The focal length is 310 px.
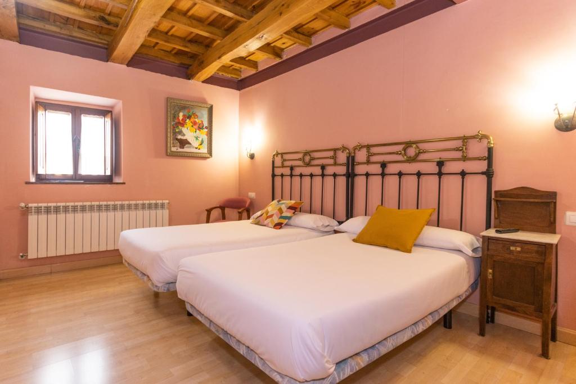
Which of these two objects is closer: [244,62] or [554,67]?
[554,67]

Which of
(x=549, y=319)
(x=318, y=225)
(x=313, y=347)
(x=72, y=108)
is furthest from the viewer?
(x=72, y=108)

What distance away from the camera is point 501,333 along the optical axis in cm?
230

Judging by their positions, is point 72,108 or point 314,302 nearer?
point 314,302

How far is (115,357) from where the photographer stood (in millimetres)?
1916

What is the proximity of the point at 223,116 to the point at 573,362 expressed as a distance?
4.62 meters

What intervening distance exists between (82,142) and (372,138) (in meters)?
3.69

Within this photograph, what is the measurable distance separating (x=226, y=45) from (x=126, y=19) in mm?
1028

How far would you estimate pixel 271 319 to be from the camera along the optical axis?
1.31 metres

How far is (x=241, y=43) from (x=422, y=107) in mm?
1980

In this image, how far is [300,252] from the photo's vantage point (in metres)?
2.27

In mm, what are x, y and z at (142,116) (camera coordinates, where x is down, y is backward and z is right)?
(-1011, -4164, -1943)

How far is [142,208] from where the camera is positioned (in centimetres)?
411

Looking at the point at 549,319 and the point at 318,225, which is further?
the point at 318,225

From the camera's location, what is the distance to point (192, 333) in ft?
7.38

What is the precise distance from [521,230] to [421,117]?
1230 millimetres

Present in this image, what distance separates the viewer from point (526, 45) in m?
2.30

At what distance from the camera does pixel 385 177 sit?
10.3 ft

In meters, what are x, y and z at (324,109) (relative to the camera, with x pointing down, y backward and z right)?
(-0.98, -3.70, 0.44)

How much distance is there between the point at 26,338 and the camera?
2139 mm

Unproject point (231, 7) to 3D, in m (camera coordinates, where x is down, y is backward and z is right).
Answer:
(-1.81, -3.07, -0.55)

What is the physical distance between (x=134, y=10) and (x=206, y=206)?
267cm

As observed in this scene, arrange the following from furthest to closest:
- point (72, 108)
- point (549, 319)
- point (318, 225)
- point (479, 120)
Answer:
point (72, 108)
point (318, 225)
point (479, 120)
point (549, 319)
